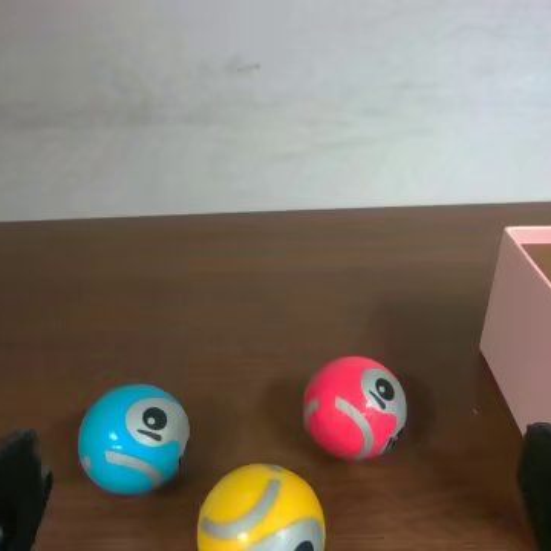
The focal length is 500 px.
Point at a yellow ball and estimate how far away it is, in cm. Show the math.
Position in the image: (260, 515)
Edges: (201, 507), (320, 507)
Span in the image = 320 − 201 = 119 px
Actual span ≈ 5.3 cm
Distance from the camera = focal length × actual span / span in the image = 500 × 5.3 / 119 = 22.3 cm
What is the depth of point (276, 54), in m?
0.533
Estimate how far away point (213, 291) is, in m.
0.469
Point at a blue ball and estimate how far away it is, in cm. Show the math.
Position in the image: (135, 430)
Edges: (78, 439), (187, 439)
Span in the image = 187 − 78 = 109 px
Actual span ≈ 5.5 cm
Distance from the camera = focal length × actual span / span in the image = 500 × 5.5 / 109 = 25.2 cm
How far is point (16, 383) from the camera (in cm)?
36.8
